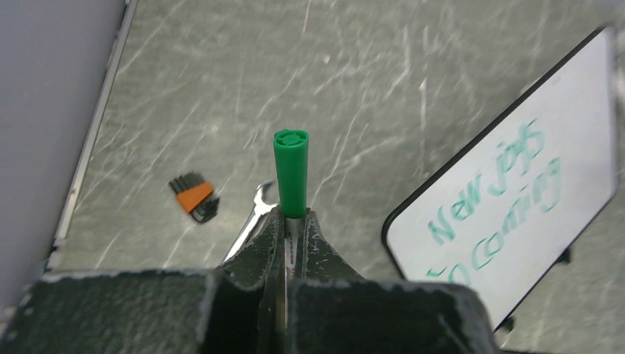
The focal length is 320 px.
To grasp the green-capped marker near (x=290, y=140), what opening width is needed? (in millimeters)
The real width of the green-capped marker near (x=290, y=140) is roughly 10 millimetres.

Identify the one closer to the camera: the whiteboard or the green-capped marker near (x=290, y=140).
Of the two, the whiteboard and the green-capped marker near (x=290, y=140), the one nearest the camera is the green-capped marker.

